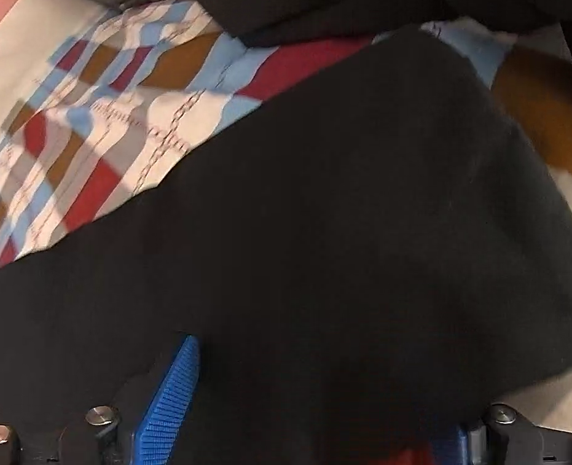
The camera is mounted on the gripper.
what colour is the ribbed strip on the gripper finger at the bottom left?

The ribbed strip is blue.

The spot at pixel x=275, y=225 vs the point at x=371, y=392, which is nearer the lens?

the point at x=371, y=392

Which one's nearer, the point at x=373, y=338 or the point at x=53, y=39?

the point at x=373, y=338

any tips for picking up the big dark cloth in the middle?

Pinch a fold or a loose edge and lift slowly so it doesn't drag the fabric below.

Give me the direct distance from the point at x=340, y=7 to the spot at pixel x=275, y=225. No need to be exact.

around 14 centimeters

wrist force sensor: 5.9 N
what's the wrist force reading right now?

The wrist force sensor reads 5.9 N.

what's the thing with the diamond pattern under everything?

It looks like a patterned fabric, maybe a bedspread or similar cover.

